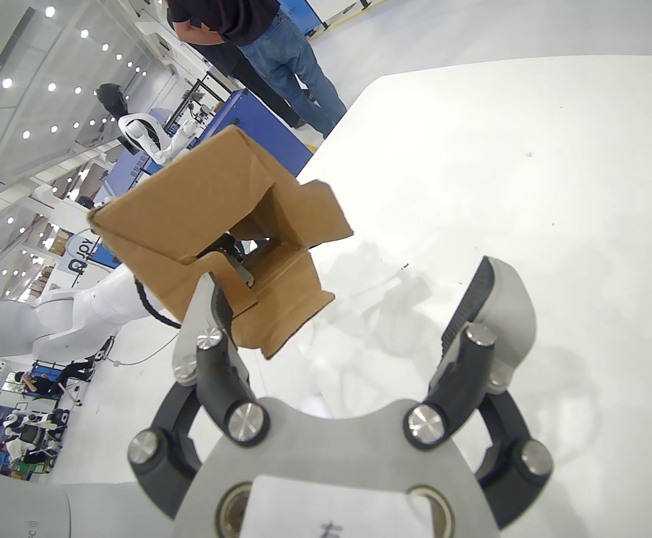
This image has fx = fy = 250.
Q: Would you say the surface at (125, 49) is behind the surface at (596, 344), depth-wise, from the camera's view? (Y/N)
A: Y.
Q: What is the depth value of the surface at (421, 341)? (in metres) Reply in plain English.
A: Estimated at 0.282 m.
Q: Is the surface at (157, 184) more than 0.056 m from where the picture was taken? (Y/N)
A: Y.
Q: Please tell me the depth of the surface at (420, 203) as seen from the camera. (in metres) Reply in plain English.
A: 0.375 m, roughly.
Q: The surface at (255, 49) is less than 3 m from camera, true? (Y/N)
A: Y.
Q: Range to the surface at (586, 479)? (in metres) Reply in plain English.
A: Looks like 0.159 m.
